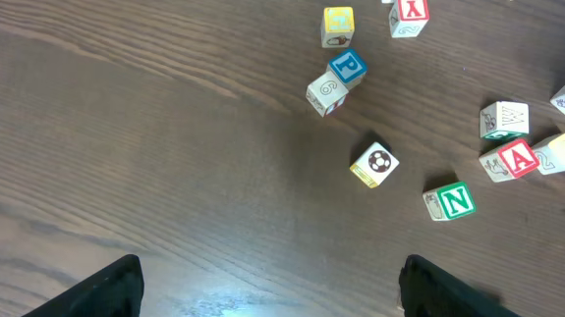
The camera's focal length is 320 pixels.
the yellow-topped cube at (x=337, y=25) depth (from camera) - 33.4 centimeters
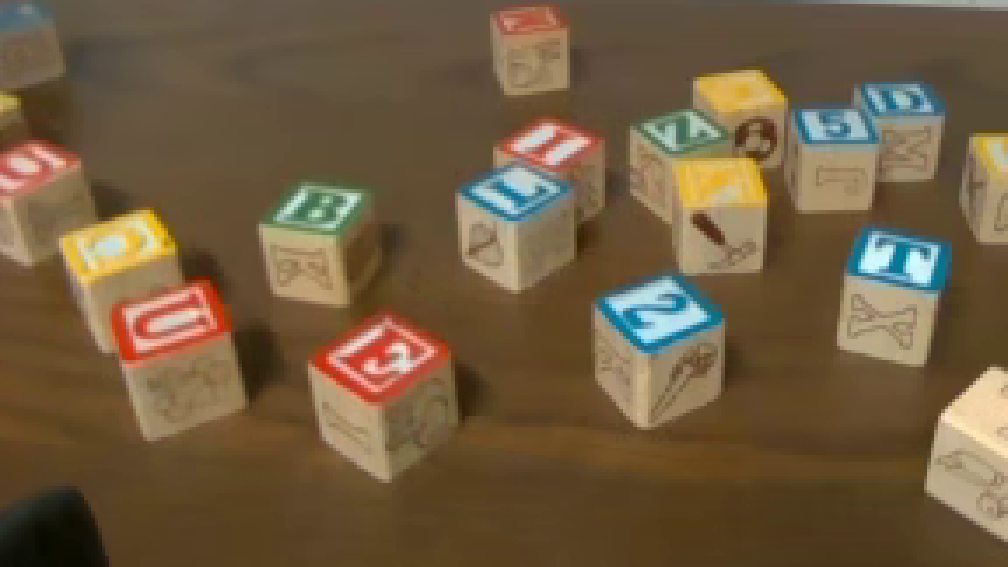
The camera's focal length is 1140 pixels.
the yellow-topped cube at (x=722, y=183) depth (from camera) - 39.8 centimeters
